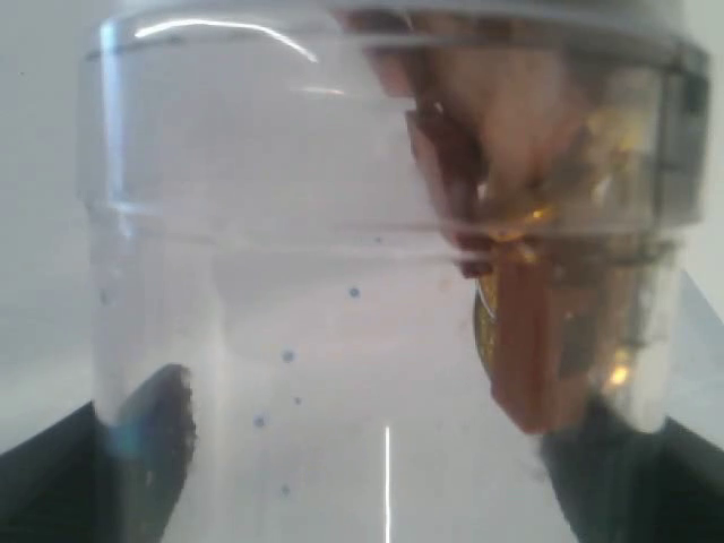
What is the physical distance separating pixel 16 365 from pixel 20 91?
0.197 m

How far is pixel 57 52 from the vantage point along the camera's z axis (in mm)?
412

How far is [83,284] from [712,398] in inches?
20.28

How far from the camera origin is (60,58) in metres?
0.412

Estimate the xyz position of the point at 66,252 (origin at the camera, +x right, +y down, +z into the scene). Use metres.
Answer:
(-0.213, 0.004, 0.406)

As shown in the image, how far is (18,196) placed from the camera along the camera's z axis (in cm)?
40.3

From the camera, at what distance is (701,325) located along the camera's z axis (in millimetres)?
479

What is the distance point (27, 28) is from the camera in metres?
0.409

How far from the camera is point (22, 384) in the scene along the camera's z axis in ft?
1.293

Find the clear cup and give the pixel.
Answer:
[283,339]

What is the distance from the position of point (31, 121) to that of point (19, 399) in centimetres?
19.7

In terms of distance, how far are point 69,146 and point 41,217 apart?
5.5 centimetres

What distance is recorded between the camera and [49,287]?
0.403m

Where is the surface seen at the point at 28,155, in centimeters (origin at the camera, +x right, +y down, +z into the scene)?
(-23.9, -6.6, 40.5)

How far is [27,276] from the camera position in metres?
0.400
